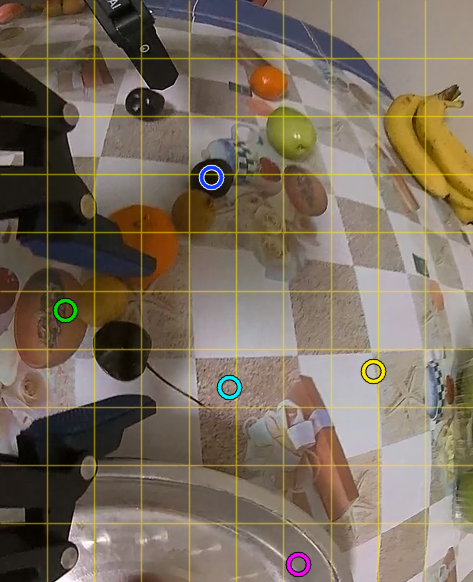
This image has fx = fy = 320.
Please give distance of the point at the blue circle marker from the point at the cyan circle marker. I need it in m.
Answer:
Roughly 0.126 metres.
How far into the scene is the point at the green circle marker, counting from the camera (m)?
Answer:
I'd estimate 0.147 metres.
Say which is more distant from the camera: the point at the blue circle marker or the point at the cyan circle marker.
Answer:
The point at the blue circle marker sits farther back.
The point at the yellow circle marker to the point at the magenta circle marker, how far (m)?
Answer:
Just about 0.135 metres.
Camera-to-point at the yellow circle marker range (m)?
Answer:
I'd say 0.201 metres.
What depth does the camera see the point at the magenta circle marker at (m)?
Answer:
Looks like 0.120 metres.
